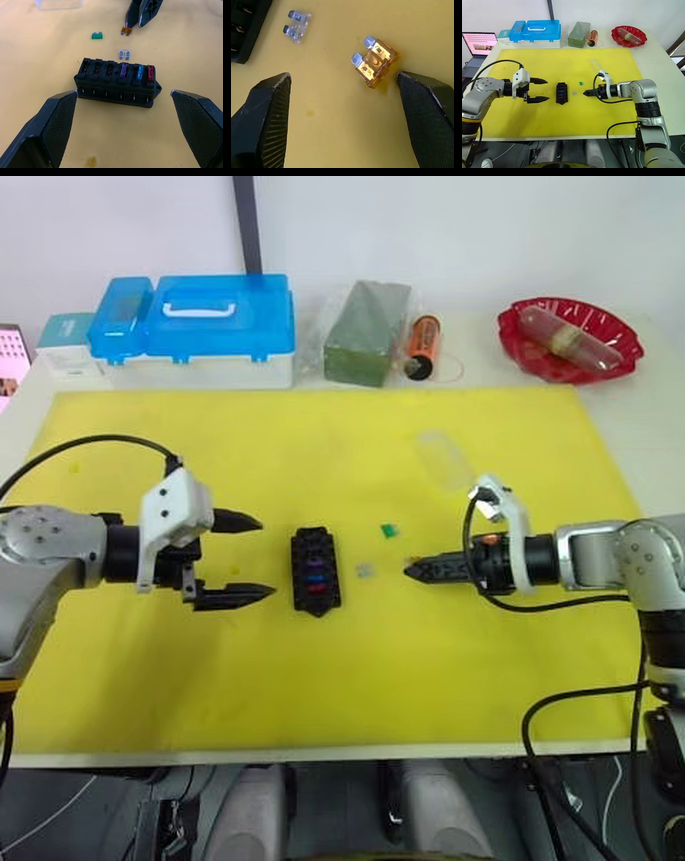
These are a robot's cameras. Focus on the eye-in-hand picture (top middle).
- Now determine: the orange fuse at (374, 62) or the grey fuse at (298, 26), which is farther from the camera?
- The grey fuse.
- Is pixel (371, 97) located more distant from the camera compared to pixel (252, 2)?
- No.
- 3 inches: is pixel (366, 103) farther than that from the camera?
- Yes.
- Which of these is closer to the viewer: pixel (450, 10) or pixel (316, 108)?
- Pixel (450, 10).
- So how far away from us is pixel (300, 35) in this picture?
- 5.4 inches.
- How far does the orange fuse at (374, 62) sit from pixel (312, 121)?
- 1.8 inches.
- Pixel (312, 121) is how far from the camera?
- 5.0 inches.
